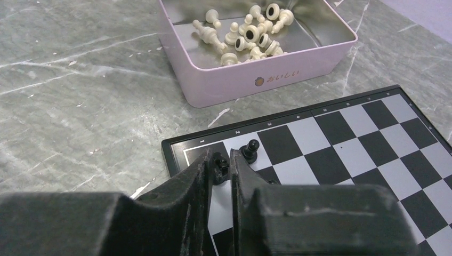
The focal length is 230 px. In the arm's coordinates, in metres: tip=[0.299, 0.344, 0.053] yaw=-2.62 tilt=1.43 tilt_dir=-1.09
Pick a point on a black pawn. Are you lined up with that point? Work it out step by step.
Black pawn: at (248, 149)
Where the gripper would land, going straight down: (214, 171)
Offset right in the picture: about 0.024 m
Offset up in the picture: about 0.014 m
Picture right, in the arm's axes = (cos(yaw), sin(yaw)) = (cos(-2.62), sin(-2.62)) = (-0.867, -0.498)
Picture up, in the arm's axes = (-sin(yaw), cos(yaw)) = (0.498, -0.867)
Move = offset right * picture right + offset up * picture up = 0.024 * (-0.867, -0.498) + 0.014 * (0.498, -0.867) = (-0.014, -0.024) m
Target = tip + move = (0.299, 0.344) + (-0.014, -0.024) = (0.285, 0.320) m
Distance to move = sqrt((-0.014)^2 + (-0.024)^2) = 0.028 m
Lined up (within 0.02 m)? 0.028 >= 0.02, so no
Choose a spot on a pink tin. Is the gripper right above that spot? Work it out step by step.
Pink tin: at (317, 40)
Where the gripper would land, going straight down: (214, 171)
Offset right in the picture: about 0.129 m
Offset up in the picture: about 0.189 m
Picture right, in the arm's axes = (cos(yaw), sin(yaw)) = (cos(-2.62), sin(-2.62)) = (-0.867, -0.498)
Picture up, in the arm's axes = (-sin(yaw), cos(yaw)) = (0.498, -0.867)
Move = offset right * picture right + offset up * picture up = 0.129 * (-0.867, -0.498) + 0.189 * (0.498, -0.867) = (-0.018, -0.228) m
Target = tip + move = (0.299, 0.344) + (-0.018, -0.228) = (0.281, 0.116) m
Distance to move = sqrt((-0.018)^2 + (-0.228)^2) = 0.229 m
Lined up (within 0.02 m)? 0.229 >= 0.02, so no
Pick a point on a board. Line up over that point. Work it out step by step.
Board: at (360, 138)
Where the gripper would land, going straight down: (214, 171)
Offset right in the picture: about 0.140 m
Offset up in the picture: about 0.043 m
Picture right, in the arm's axes = (cos(yaw), sin(yaw)) = (cos(-2.62), sin(-2.62)) = (-0.867, -0.498)
Picture up, in the arm's axes = (-sin(yaw), cos(yaw)) = (0.498, -0.867)
Move = offset right * picture right + offset up * picture up = 0.140 * (-0.867, -0.498) + 0.043 * (0.498, -0.867) = (-0.100, -0.107) m
Target = tip + move = (0.299, 0.344) + (-0.100, -0.107) = (0.199, 0.237) m
Distance to move = sqrt((-0.100)^2 + (-0.107)^2) = 0.146 m
Already lined up (within 0.02 m)? 0.146 >= 0.02, so no
